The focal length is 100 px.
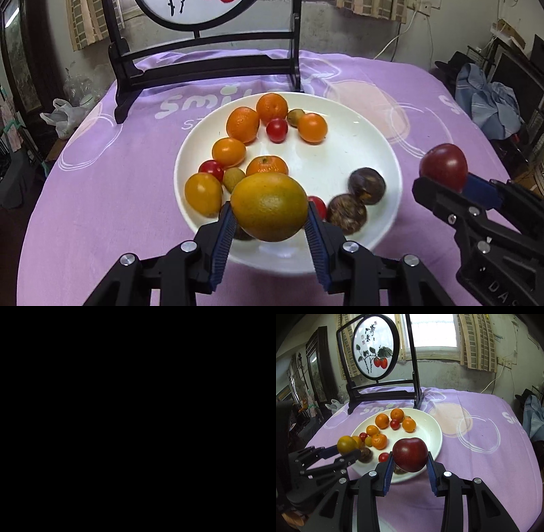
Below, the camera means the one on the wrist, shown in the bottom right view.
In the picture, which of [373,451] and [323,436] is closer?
[373,451]

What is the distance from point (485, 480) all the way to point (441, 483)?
0.581ft

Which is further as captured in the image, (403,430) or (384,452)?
(403,430)

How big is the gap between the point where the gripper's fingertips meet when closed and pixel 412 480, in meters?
0.098

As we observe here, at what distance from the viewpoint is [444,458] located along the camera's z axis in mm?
223

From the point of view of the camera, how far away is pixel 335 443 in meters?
0.300

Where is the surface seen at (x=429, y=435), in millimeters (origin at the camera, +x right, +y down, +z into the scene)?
(51, 20, 275)

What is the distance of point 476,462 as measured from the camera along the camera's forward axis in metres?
0.193

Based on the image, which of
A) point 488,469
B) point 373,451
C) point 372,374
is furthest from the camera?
point 372,374

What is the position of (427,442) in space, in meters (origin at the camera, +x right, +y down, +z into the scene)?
(0.042, 0.036, 0.260)

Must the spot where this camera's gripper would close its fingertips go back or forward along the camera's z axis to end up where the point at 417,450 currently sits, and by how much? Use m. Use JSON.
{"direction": "back", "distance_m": 0.030}

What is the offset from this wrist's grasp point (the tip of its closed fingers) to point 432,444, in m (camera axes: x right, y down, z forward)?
(0.052, 0.003, 0.116)

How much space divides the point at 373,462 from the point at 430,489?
147 millimetres

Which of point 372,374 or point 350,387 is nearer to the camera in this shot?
point 372,374

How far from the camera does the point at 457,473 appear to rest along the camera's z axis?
0.189 meters

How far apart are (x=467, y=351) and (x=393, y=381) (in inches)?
23.40

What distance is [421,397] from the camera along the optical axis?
0.418 metres

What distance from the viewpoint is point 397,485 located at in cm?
19.1

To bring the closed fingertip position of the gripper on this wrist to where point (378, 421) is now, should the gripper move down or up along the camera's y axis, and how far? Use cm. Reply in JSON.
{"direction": "up", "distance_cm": 5.6}

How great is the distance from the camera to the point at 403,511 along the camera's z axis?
0.147 metres

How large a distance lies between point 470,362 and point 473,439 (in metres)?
0.620

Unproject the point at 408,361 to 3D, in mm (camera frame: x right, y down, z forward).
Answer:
(-22, -636, 837)

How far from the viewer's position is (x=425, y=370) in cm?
86.3

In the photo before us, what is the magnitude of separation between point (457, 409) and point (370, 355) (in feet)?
1.300

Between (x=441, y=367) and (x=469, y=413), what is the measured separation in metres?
0.706

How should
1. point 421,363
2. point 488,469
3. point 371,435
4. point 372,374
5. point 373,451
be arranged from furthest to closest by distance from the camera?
1. point 421,363
2. point 372,374
3. point 371,435
4. point 373,451
5. point 488,469

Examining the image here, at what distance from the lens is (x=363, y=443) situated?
0.269 m
